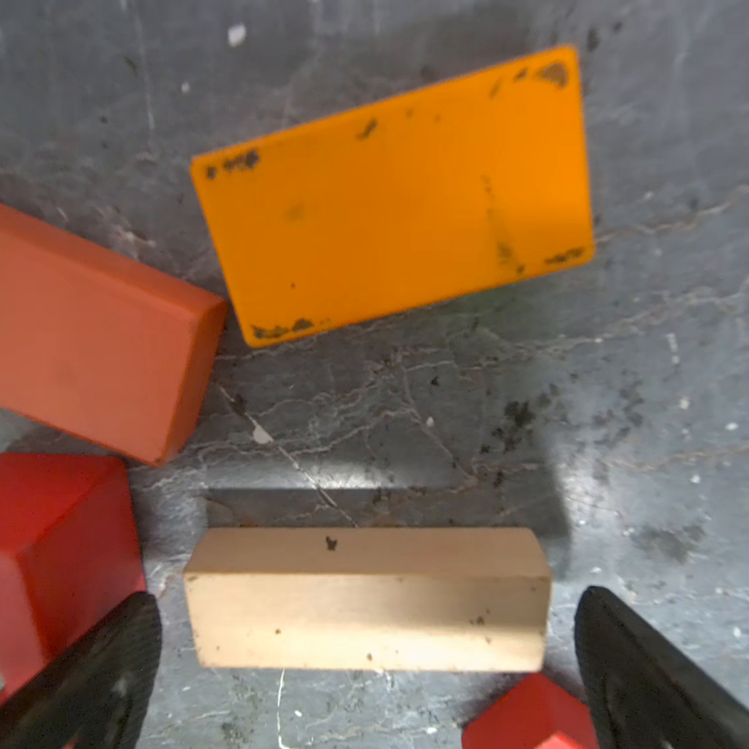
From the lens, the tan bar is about 9.0 cm away.
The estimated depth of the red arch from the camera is 7.3 cm.
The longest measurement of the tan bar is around 7.5 cm.
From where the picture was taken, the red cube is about 10.4 cm away.
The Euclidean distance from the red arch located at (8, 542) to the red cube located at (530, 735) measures 11.6 cm.
